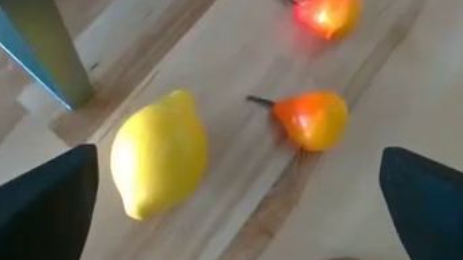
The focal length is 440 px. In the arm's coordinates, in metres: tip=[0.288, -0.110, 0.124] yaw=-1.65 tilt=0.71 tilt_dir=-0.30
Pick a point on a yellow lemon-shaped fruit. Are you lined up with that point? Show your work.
Yellow lemon-shaped fruit: at (160, 141)
Spot straight below the gripper: (183, 203)
Error right in the picture ≈ -0.013 m
Error up in the picture ≈ 0.024 m
Picture right, in the arm's axes = (cos(yaw), sin(yaw)) = (cos(-1.65), sin(-1.65)) = (-0.079, -0.997)
Picture up, in the arm's axes = (-sin(yaw), cos(yaw)) = (0.997, -0.079)
Move = error right * picture right + error up * picture up = -0.013 * (-0.079, -0.997) + 0.024 * (0.997, -0.079) = (0.025, 0.011) m
Goal = tip + move = (0.288, -0.110) + (0.025, 0.011) = (0.313, -0.099) m
Length of the move = sqrt(0.025^2 + 0.011^2) = 0.027 m
Lined up (within 0.02 m)? 0.027 >= 0.02, so no
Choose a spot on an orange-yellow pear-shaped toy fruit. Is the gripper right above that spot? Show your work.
Orange-yellow pear-shaped toy fruit: at (312, 114)
Spot straight below the gripper: (183, 203)
Error right in the picture ≈ 0.061 m
Error up in the picture ≈ 0.041 m
Picture right, in the arm's axes = (cos(yaw), sin(yaw)) = (cos(-1.65), sin(-1.65)) = (-0.079, -0.997)
Picture up, in the arm's axes = (-sin(yaw), cos(yaw)) = (0.997, -0.079)
Move = error right * picture right + error up * picture up = 0.061 * (-0.079, -0.997) + 0.041 * (0.997, -0.079) = (0.036, -0.064) m
Goal = tip + move = (0.288, -0.110) + (0.036, -0.064) = (0.324, -0.174) m
Length of the move = sqrt(0.036^2 + (-0.064)^2) = 0.073 m
Lined up (within 0.02 m)? 0.073 >= 0.02, so no
